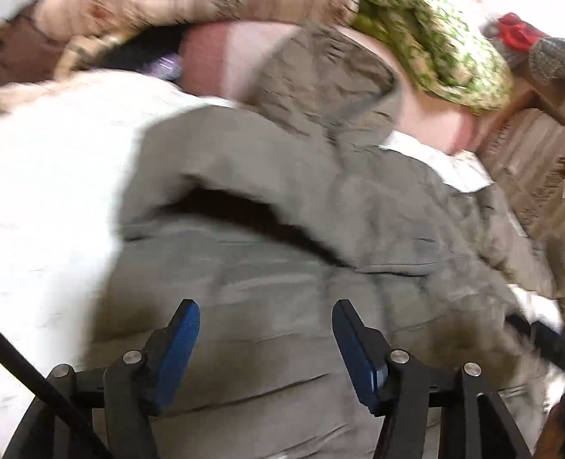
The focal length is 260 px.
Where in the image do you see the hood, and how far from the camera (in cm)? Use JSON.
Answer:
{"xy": [324, 81], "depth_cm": 46.4}

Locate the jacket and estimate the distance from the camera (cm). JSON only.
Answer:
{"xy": [290, 274], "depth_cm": 22.9}

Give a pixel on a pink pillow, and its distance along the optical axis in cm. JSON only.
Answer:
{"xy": [225, 55], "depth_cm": 46.0}

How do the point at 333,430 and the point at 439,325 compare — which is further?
the point at 439,325

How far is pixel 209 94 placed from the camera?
0.504 m

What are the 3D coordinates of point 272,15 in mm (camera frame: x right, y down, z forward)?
(-14, -462, 433)

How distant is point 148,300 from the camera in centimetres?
17.9

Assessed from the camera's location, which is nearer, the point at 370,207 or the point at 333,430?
the point at 333,430

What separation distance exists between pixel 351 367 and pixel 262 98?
0.399 m

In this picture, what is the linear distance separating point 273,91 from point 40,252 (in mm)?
384

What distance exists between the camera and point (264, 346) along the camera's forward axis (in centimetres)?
17.9

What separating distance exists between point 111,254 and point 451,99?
728mm

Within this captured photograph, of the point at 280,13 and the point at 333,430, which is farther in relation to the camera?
the point at 280,13

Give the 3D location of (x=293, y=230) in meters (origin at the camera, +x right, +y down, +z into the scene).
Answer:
(0.011, 0.001, 0.262)

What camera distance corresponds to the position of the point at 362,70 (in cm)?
45.7

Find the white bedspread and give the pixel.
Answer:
(24,214)

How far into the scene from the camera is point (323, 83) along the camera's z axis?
0.464 metres

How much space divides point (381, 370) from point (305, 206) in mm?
148

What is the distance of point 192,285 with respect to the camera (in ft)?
0.653

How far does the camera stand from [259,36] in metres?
0.453

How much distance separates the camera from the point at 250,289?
20.9cm
